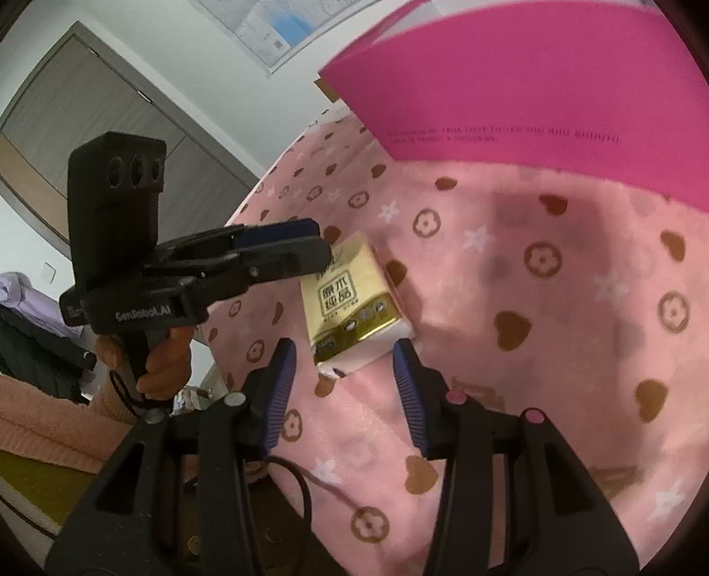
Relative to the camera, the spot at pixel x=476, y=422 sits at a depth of 0.066 metres.
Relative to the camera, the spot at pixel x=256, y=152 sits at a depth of 1.159 metres.
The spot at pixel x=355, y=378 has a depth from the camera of 0.146 metres.
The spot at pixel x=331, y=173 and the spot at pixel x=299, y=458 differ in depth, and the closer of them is the spot at pixel x=299, y=458.
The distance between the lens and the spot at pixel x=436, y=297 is 0.142 metres.
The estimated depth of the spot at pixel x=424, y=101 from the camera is 0.143 metres.
